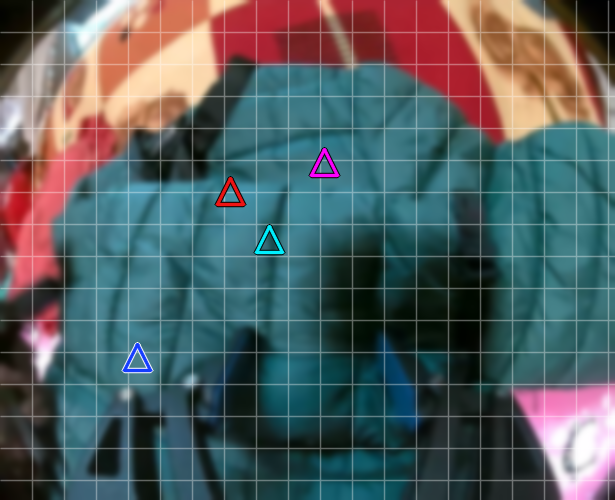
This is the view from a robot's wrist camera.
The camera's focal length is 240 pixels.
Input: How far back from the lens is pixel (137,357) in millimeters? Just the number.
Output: 103
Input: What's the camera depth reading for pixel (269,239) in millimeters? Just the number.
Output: 110
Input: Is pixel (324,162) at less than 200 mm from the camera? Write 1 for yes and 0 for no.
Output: 1
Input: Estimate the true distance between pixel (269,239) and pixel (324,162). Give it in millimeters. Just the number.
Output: 59
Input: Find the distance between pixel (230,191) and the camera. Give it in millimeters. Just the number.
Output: 122
